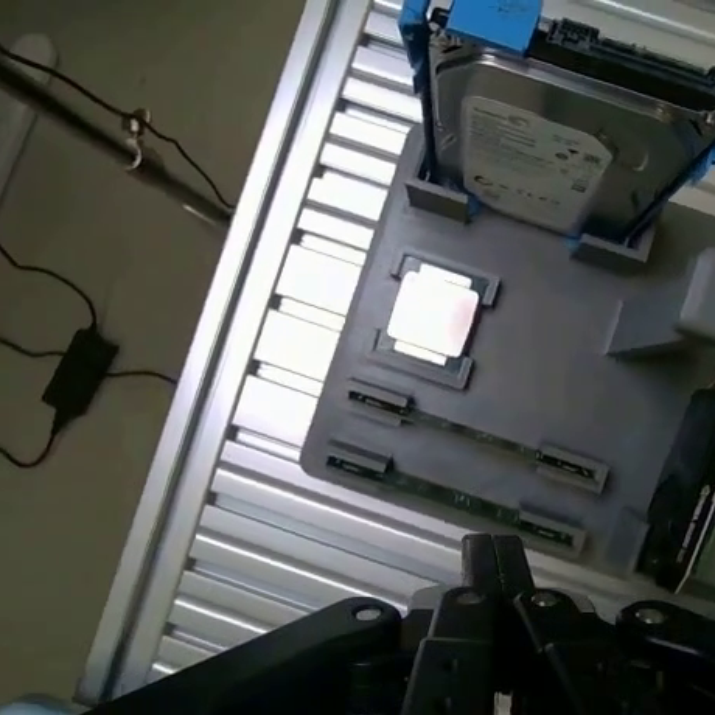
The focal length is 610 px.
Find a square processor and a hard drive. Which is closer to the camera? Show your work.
Square processor: at (431, 311), depth: about 32.8 cm
Hard drive: at (547, 131), depth: about 22.7 cm
Compare the depths: 22.7 < 32.8
Answer: hard drive
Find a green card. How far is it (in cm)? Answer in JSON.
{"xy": [711, 468], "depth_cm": 26.4}
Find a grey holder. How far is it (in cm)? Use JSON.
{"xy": [571, 387], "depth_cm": 33.8}
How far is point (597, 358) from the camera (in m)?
0.338
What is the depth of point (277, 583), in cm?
35.5
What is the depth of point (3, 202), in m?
1.246
